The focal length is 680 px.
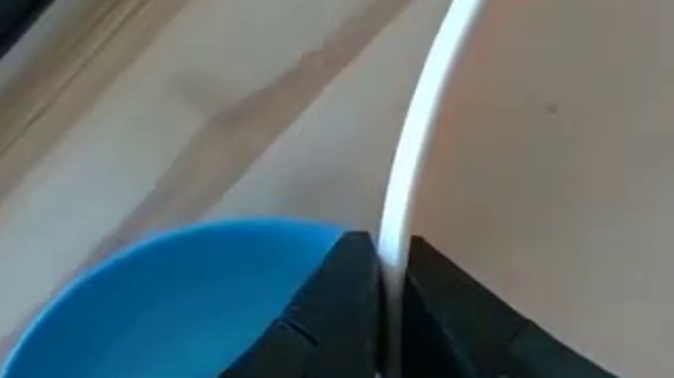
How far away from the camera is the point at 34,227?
0.251 m

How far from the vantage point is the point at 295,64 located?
0.241 metres

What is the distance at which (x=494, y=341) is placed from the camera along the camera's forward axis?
0.071 meters

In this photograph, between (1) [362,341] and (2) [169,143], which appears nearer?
(1) [362,341]

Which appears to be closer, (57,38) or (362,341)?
(362,341)

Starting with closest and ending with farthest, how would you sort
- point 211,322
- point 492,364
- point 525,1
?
1. point 492,364
2. point 525,1
3. point 211,322

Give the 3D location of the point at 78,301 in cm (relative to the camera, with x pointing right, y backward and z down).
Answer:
(-8.4, -22.1, 3.6)

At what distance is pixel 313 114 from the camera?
0.795 ft

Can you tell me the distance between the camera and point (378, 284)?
89 millimetres

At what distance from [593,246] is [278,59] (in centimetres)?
14.5

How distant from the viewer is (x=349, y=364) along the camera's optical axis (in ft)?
0.219

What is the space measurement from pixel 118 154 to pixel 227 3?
0.223 feet

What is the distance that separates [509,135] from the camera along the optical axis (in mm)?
113

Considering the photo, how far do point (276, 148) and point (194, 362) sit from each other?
81 mm

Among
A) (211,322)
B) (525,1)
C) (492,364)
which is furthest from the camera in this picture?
(211,322)

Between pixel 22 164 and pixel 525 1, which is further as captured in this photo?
pixel 22 164

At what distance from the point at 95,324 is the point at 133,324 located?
12mm

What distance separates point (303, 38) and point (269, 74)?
1.7cm

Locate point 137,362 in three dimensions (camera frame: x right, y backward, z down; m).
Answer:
(-0.070, -0.239, 0.060)

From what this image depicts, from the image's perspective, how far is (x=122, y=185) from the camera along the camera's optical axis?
248mm

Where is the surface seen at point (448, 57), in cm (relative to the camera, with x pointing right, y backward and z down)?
(1.5, -9.4, -1.8)

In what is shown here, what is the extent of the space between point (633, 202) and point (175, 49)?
0.170 metres

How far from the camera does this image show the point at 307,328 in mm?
74
